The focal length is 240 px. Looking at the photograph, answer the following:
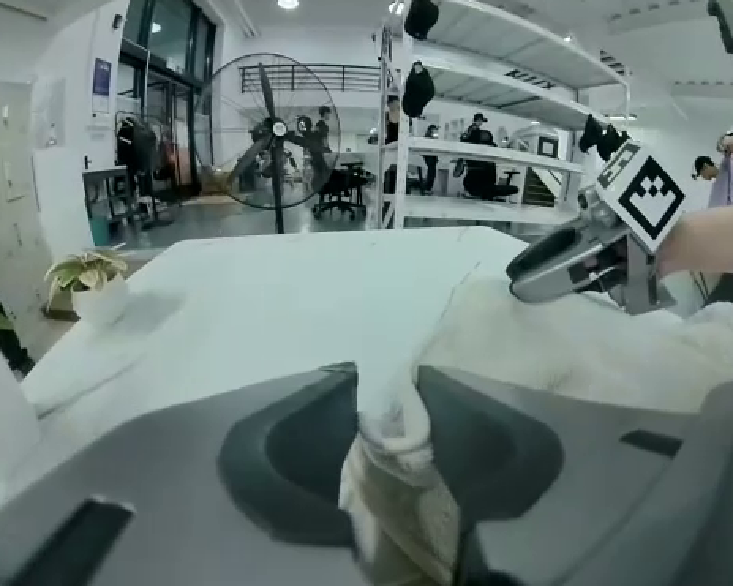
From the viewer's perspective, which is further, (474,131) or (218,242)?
(474,131)

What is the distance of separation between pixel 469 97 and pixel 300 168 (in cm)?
131.8

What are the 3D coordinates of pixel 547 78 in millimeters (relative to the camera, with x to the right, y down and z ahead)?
(1611, -1867, 1239)

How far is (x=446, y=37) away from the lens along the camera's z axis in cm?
101.7

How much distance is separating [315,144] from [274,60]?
48.5cm

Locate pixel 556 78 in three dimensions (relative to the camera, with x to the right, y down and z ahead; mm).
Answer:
(1671, -1834, 1182)

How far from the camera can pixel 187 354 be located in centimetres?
16.8

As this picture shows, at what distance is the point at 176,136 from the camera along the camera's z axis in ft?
11.02

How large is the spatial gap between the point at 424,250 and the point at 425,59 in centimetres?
113.5

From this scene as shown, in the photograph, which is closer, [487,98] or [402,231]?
[402,231]

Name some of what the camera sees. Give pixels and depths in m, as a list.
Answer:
- towel (577, 345): 0.164 m

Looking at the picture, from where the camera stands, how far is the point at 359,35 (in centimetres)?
419.3

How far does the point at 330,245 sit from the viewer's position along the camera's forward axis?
15.85 inches

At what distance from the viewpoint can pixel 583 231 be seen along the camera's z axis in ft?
0.60

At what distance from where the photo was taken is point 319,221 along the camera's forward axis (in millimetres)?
2445

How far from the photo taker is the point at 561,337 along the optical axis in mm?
174

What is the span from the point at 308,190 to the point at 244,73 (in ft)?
2.20

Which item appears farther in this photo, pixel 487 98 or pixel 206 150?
pixel 487 98
